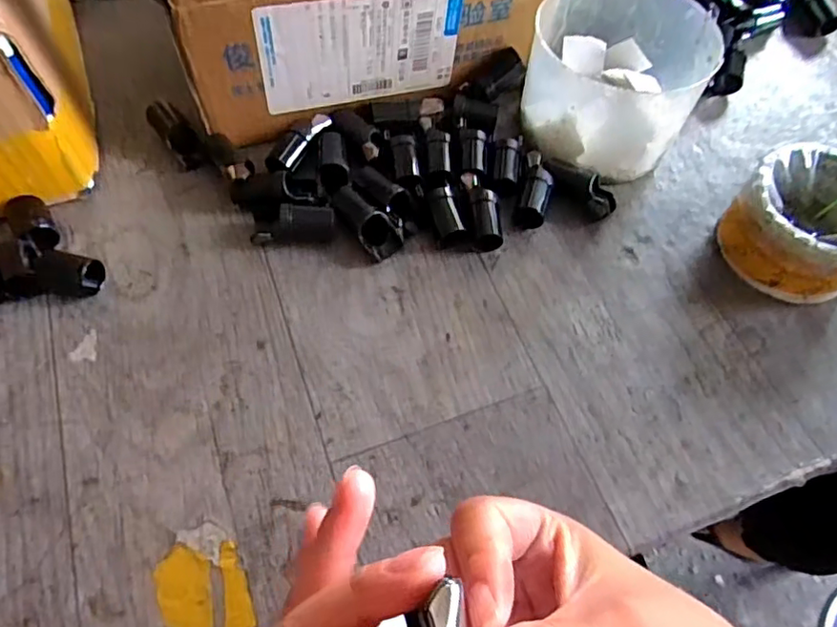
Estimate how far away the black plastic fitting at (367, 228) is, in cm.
36.8
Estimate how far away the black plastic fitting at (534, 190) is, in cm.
38.6
